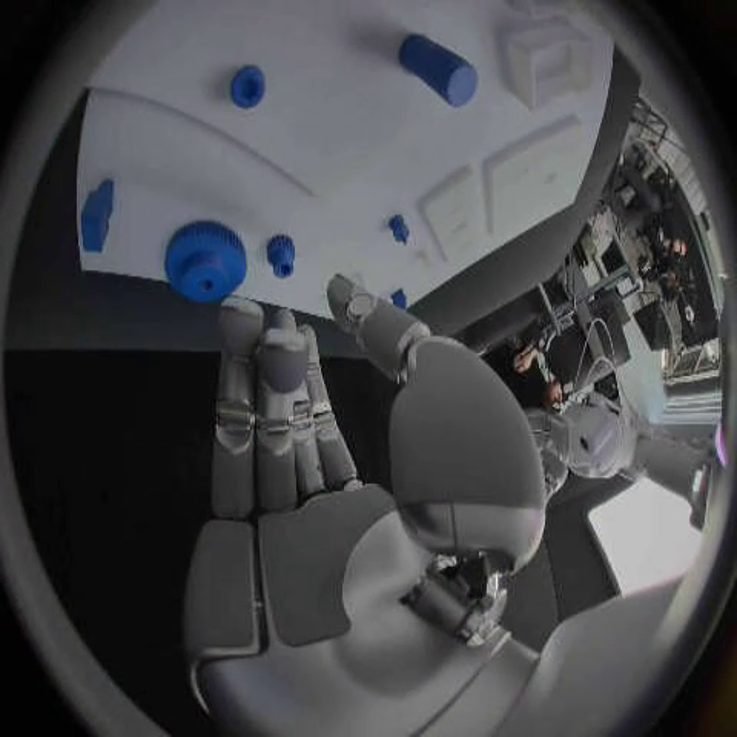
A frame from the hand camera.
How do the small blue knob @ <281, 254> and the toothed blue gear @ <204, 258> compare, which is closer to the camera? The toothed blue gear is closer.
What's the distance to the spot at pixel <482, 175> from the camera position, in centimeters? It's about 12.9 cm away.
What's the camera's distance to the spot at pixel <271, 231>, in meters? About 0.129 m from the camera.
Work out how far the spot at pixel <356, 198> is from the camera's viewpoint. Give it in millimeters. It's about 131 mm away.
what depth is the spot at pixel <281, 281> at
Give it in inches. Depth: 7.1 in.
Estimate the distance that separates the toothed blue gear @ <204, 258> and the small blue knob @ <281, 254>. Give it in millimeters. Estimated: 53 mm.
